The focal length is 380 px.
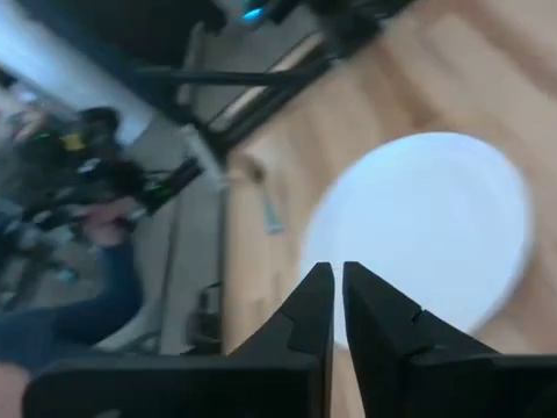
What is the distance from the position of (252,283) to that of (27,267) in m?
3.295

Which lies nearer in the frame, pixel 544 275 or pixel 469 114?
pixel 544 275

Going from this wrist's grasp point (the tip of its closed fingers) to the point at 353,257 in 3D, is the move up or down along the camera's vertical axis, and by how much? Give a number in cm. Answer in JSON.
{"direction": "down", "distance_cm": 3.9}

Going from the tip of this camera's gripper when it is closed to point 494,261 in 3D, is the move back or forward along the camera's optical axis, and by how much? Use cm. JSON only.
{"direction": "forward", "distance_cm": 22.5}

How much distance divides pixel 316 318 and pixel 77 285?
3.747 metres

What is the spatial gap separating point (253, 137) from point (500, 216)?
0.542m

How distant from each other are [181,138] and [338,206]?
42.5 centimetres

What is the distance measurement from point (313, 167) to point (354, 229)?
0.163 meters

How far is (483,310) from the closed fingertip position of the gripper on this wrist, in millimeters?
265

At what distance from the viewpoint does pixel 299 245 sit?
1.748 feet

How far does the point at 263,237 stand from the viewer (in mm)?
599

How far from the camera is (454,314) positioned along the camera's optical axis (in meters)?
0.338

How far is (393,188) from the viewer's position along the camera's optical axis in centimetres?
46.1

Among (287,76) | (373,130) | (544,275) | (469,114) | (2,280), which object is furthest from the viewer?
(2,280)

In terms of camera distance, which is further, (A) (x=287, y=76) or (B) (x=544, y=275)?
(A) (x=287, y=76)

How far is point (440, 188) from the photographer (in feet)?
1.354

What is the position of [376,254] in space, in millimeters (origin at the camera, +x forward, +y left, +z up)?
(433, -115, -53)

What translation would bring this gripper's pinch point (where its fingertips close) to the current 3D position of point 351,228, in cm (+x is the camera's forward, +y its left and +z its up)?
(36.9, -7.6, -0.5)

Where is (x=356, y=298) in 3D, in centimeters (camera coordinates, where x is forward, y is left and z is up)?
(8.5, -1.8, -2.0)

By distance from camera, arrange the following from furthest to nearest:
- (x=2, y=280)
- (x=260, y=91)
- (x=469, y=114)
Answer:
(x=2, y=280), (x=260, y=91), (x=469, y=114)

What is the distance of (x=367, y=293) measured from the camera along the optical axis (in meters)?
0.083

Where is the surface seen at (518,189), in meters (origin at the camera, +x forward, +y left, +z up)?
(0.336, -0.223, 0.018)

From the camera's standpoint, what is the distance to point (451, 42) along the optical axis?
0.521 metres

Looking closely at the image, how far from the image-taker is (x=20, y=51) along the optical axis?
3.601 meters

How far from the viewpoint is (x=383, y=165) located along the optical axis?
48.8 centimetres

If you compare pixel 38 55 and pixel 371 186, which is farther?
pixel 38 55

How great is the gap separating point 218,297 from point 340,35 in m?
0.506
